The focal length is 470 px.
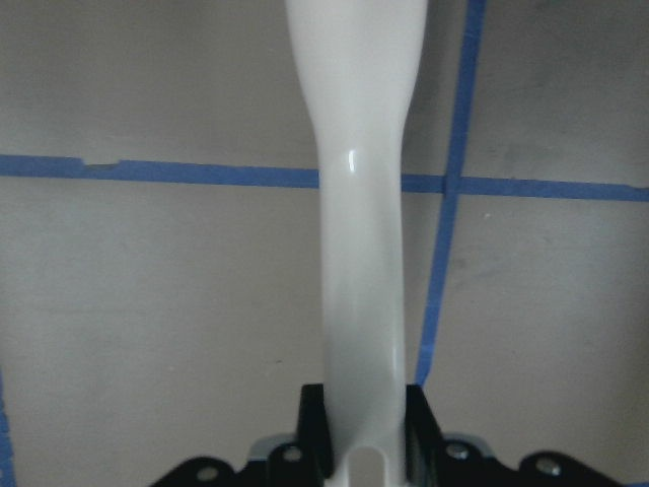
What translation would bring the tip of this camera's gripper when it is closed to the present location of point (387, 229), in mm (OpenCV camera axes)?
(4, -63, -39)

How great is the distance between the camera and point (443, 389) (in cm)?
30.7

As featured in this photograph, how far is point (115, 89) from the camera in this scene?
21.6 cm

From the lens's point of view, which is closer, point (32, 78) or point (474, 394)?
point (32, 78)

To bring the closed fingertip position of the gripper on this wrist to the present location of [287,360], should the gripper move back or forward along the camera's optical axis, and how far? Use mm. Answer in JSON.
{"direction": "forward", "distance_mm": 118}

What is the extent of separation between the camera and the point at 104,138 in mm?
221

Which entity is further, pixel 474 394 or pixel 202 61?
pixel 474 394

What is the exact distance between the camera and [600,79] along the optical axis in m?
0.262

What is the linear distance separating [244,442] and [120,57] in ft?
0.740

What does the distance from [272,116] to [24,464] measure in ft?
0.788

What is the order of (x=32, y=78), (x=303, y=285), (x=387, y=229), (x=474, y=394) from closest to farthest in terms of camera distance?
(x=387, y=229), (x=32, y=78), (x=303, y=285), (x=474, y=394)

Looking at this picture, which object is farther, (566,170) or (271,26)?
(566,170)

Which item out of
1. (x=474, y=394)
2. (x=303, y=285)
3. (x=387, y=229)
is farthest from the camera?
(x=474, y=394)

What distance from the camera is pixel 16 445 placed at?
0.851ft

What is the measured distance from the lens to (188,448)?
28.2 centimetres

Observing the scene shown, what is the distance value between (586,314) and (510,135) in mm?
138

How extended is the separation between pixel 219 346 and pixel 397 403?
6.42 inches

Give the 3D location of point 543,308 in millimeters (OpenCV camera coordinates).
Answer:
(137, 44, 303)

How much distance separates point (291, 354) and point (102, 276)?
0.112 metres

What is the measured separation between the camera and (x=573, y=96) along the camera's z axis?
0.262 metres

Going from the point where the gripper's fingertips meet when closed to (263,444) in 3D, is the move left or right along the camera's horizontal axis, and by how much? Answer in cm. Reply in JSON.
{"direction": "left", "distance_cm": 2.8}

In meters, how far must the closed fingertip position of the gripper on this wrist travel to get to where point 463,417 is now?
0.187

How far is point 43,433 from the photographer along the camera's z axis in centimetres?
26.1

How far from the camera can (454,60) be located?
0.796 ft

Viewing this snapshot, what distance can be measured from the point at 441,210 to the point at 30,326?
0.228 m

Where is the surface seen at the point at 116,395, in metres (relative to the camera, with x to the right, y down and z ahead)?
(-0.120, 0.087, 0.262)

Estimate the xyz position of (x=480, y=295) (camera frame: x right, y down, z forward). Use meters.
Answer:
(0.092, 0.034, 0.290)
